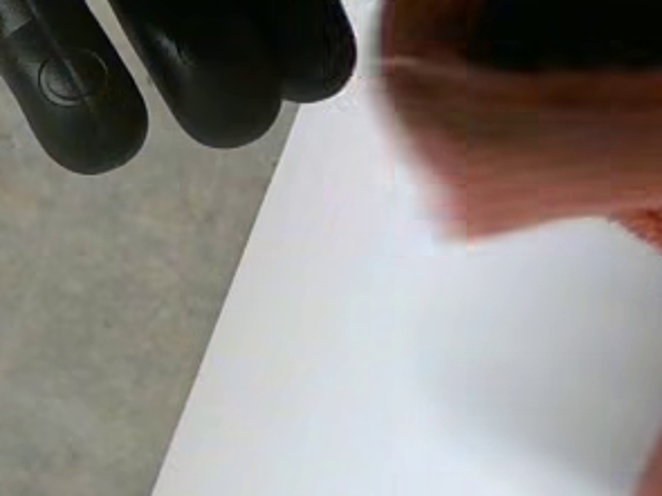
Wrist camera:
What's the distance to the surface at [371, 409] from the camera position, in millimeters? Approximately 360mm.
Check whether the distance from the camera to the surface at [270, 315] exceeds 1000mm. no
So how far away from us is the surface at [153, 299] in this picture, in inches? 22.8in.
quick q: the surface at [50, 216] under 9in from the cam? no
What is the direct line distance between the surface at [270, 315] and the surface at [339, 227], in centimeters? About 8.0cm.
